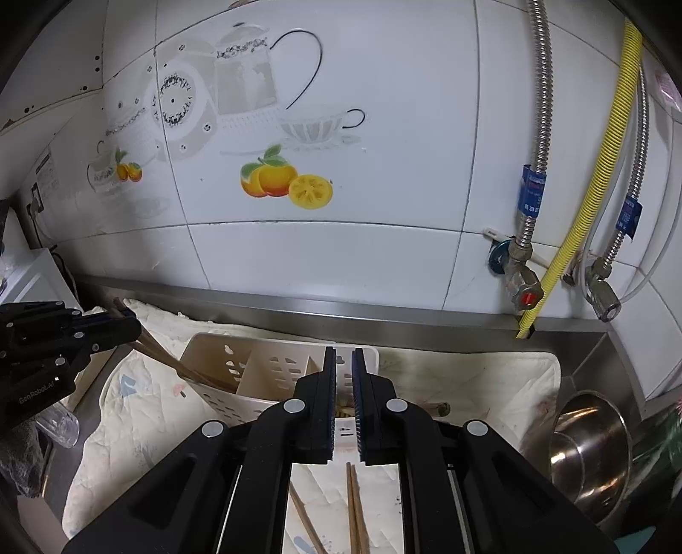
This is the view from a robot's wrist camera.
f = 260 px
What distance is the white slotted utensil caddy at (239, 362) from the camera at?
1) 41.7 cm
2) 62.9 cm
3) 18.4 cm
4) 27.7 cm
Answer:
4
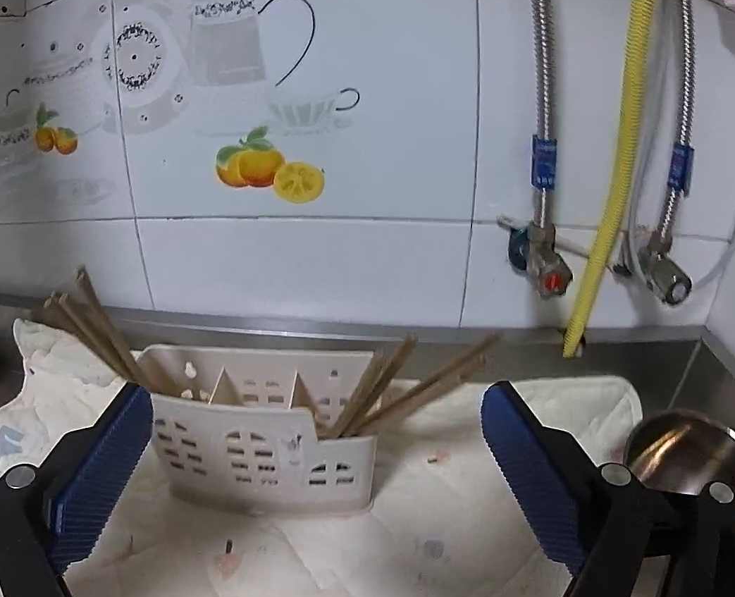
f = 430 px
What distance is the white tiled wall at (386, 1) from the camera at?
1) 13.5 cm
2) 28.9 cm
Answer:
2
